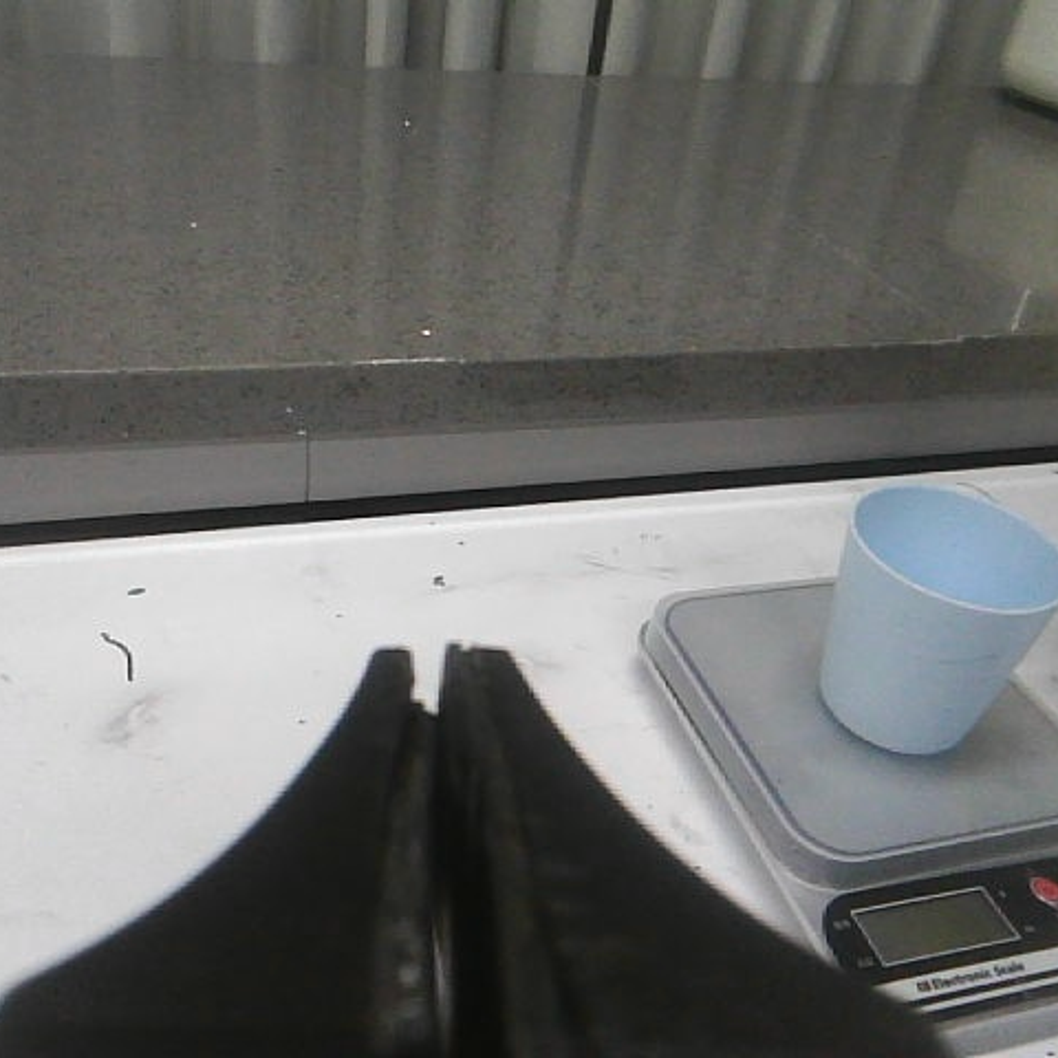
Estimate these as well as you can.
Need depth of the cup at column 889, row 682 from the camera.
Around 39.7 cm
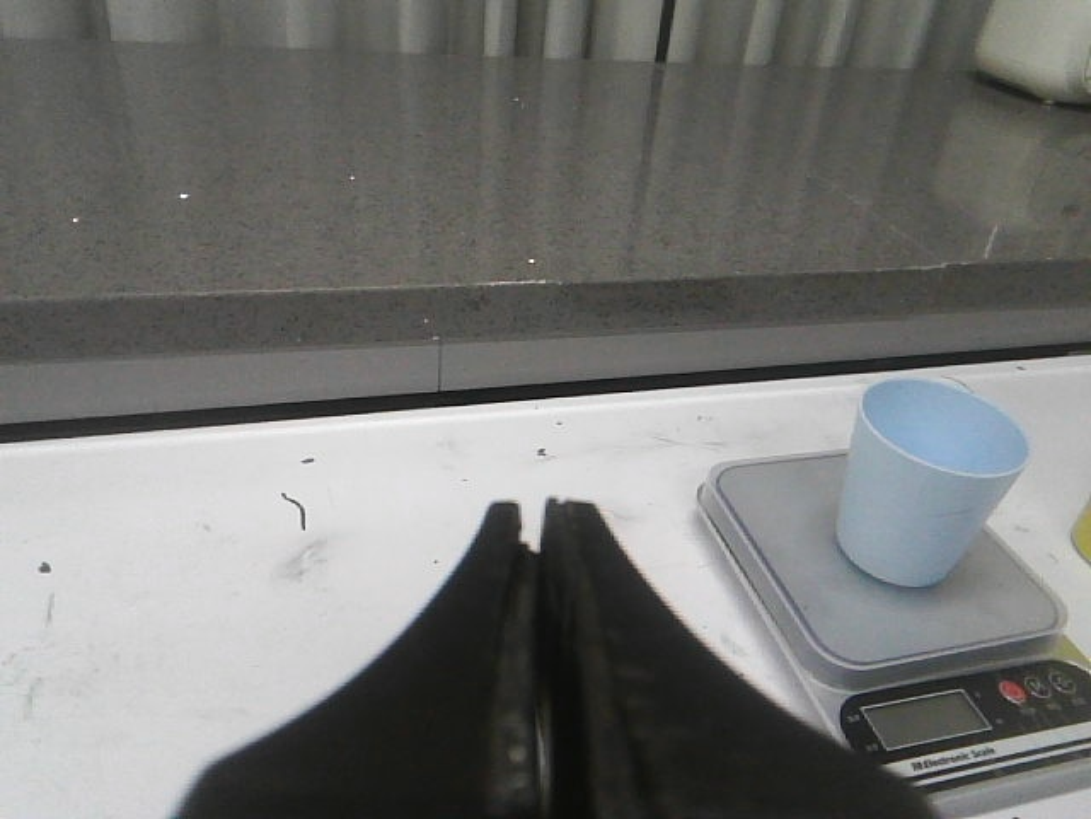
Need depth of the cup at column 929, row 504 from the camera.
Around 37.7 cm
